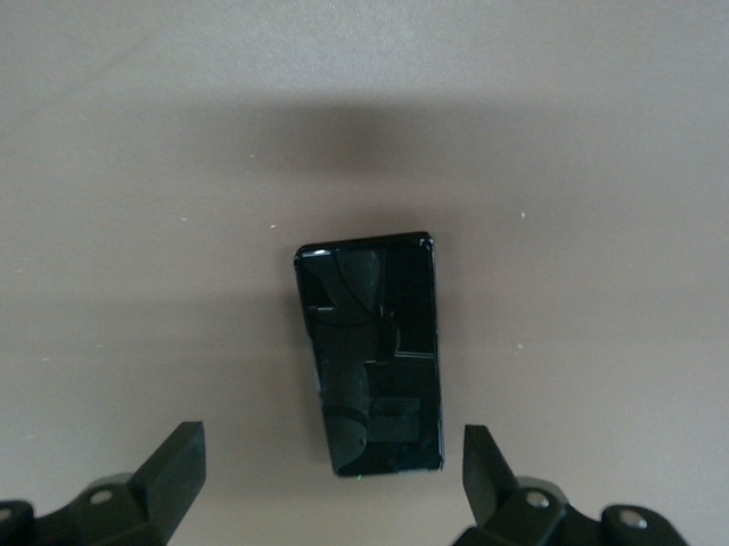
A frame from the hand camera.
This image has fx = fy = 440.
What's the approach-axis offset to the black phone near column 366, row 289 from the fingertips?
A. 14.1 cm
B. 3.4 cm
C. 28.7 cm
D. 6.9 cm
D.
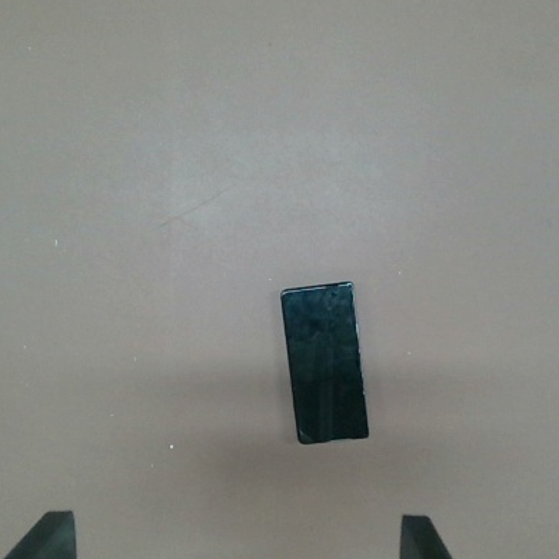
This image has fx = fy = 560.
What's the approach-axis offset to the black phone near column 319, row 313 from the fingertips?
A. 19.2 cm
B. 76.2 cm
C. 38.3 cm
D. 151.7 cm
C.
